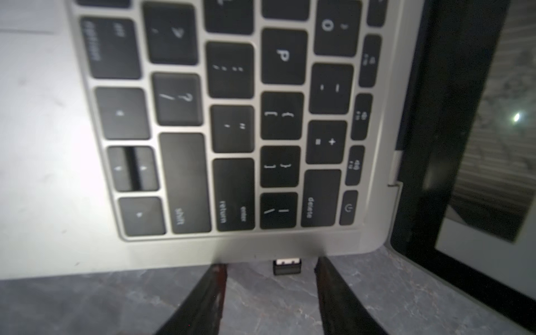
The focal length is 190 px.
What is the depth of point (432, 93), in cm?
7.1
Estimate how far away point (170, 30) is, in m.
0.057
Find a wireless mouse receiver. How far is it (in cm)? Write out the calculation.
Position in the image: (286, 266)
Opposite edges: (272, 267), (301, 266)
Size in the image = √((301 - 272)² + (267 - 266)²) = 29 px
True size ≈ 1.5 cm
Distance from the camera = focal length · true size / size in the image = 190 · 1.5 / 29 = 9.8 cm
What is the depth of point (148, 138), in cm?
6.5
